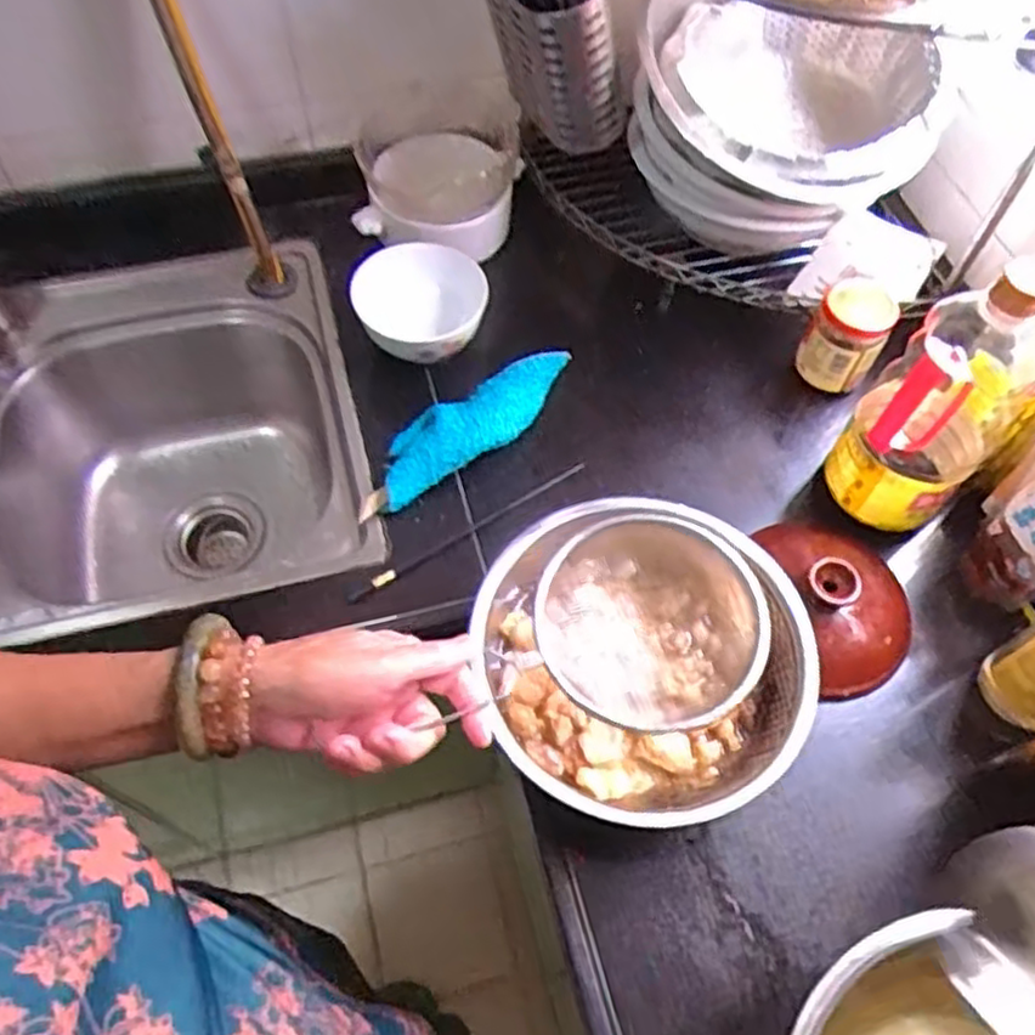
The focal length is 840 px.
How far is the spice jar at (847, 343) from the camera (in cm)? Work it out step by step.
Endpoints: (875, 281), (815, 389)
True span: about 11.5 cm
Apparent span = sqrt((875 - 815)^2 + (389 - 281)^2) = 124 px
Distance = focal length * true span / apparent span = 840 * 11.5 / 124 = 77.9 cm
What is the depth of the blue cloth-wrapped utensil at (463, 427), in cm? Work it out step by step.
Endpoints: (360, 523), (570, 355)
True span: about 23.9 cm
Apparent span = sqrt((570 - 360)^2 + (523 - 355)^2) = 269 px
Distance = focal length * true span / apparent span = 840 * 23.9 / 269 = 74.6 cm
